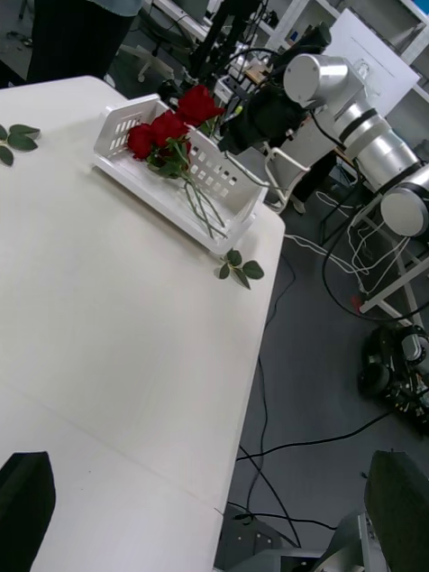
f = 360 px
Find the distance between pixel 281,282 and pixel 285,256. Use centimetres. Roughly 35.3 centimetres.
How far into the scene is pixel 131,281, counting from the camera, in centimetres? Around 59.9 centimetres.
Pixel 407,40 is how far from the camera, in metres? Approximately 4.211 metres.
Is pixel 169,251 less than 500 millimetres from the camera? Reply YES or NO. NO
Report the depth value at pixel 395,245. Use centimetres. About 407.0 centimetres from the camera.
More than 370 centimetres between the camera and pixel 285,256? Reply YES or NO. NO
